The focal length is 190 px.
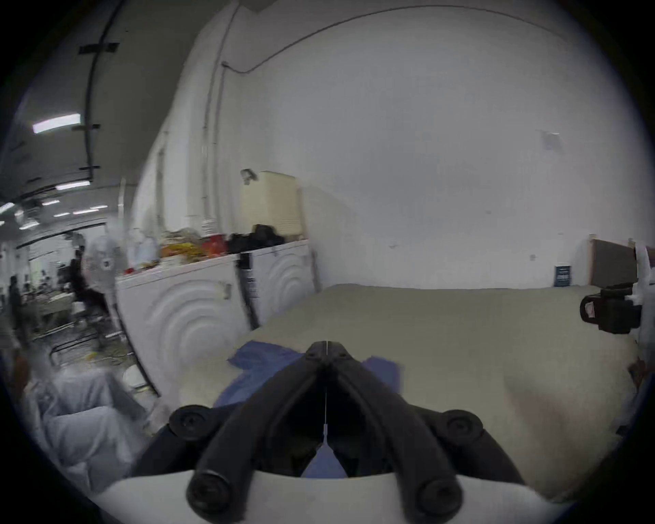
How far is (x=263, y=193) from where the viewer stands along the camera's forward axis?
1137mm

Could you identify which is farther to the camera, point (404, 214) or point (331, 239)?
point (331, 239)

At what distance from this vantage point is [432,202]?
1.051 metres

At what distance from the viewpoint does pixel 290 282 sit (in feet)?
3.883

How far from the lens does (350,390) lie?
0.068 metres

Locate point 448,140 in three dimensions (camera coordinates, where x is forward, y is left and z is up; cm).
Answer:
(90.1, -76.0, 77.0)

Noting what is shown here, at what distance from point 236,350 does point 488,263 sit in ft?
4.615

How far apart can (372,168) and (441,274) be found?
83.7 centimetres

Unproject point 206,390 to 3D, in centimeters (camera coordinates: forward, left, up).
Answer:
(41.7, 35.9, -37.7)

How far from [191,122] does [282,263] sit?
5.639 feet

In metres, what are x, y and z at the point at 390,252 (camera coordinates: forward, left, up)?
(1.252, -0.419, 0.069)

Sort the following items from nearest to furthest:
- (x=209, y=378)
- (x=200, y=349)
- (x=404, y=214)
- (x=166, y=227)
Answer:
1. (x=209, y=378)
2. (x=200, y=349)
3. (x=404, y=214)
4. (x=166, y=227)

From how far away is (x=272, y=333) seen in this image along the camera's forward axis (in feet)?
2.473

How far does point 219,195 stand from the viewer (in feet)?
5.242

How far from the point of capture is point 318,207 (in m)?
1.454

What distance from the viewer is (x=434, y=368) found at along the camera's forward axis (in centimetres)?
43.8

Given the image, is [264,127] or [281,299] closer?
[281,299]

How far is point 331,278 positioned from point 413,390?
3.825 ft

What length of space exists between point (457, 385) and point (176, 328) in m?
0.936

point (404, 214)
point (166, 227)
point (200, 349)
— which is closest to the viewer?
point (200, 349)

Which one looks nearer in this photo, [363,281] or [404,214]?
[404,214]

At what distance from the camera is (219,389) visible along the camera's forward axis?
42.4 cm

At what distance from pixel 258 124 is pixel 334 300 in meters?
1.872
